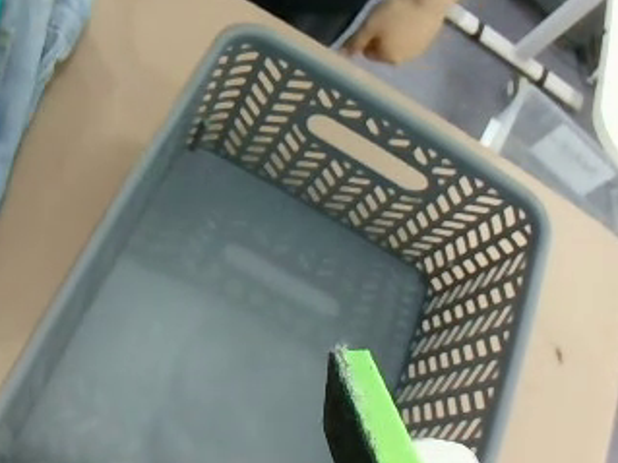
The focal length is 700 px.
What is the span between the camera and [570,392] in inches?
20.70

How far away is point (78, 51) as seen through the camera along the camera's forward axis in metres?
0.463

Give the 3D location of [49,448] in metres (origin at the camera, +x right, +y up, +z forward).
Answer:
(-0.144, -0.123, 0.365)

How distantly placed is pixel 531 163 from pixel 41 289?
1.629 meters

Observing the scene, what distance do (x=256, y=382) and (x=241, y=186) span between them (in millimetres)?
132

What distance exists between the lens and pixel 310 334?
1.484 feet

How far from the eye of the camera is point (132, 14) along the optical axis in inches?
19.39

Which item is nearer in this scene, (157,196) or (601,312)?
(157,196)

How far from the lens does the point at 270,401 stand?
16.77 inches

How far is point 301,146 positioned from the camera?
0.437 metres

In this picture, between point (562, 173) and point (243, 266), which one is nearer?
point (243, 266)

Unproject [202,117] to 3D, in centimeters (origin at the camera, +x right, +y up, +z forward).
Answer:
(-6.6, 7.1, 43.0)

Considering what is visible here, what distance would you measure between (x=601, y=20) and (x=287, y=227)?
1.905 metres

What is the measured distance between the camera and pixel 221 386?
418mm

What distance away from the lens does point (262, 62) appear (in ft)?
1.267

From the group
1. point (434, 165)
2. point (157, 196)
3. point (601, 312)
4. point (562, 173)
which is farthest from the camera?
point (562, 173)

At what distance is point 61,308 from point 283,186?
226 millimetres

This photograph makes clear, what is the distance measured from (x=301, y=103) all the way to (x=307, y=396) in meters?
0.181

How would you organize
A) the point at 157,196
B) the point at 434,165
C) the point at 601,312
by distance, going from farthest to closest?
the point at 601,312 → the point at 157,196 → the point at 434,165

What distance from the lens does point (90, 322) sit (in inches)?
15.75

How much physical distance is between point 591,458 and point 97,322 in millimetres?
390

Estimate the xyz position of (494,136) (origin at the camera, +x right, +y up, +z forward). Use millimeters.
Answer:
(451, 226, 1649)
